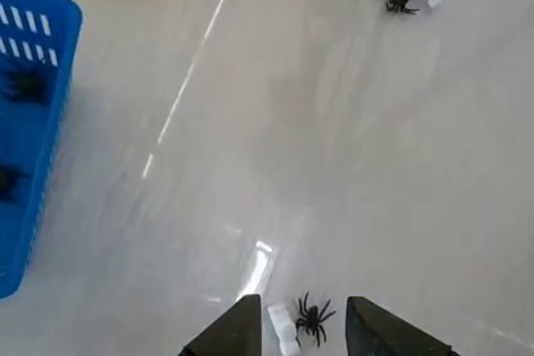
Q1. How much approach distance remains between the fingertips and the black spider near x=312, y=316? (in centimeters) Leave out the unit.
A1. 15.5

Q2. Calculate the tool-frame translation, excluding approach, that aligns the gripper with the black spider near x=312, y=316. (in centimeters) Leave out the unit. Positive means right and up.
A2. (+2.0, -9.1)

